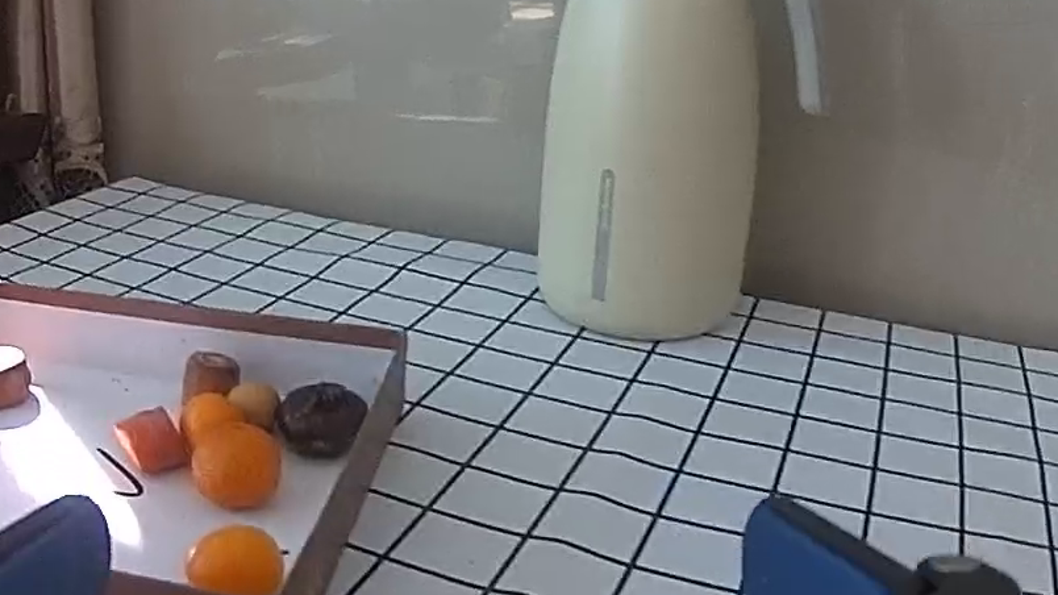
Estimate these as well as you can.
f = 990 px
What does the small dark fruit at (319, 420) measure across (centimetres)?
3.8 cm or so.
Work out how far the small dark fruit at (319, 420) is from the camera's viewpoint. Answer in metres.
Around 0.443 m.
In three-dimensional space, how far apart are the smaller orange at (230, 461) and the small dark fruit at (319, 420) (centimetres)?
It's about 5.3 cm.
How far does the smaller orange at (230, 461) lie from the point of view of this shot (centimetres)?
I'd estimate 40.4 cm.
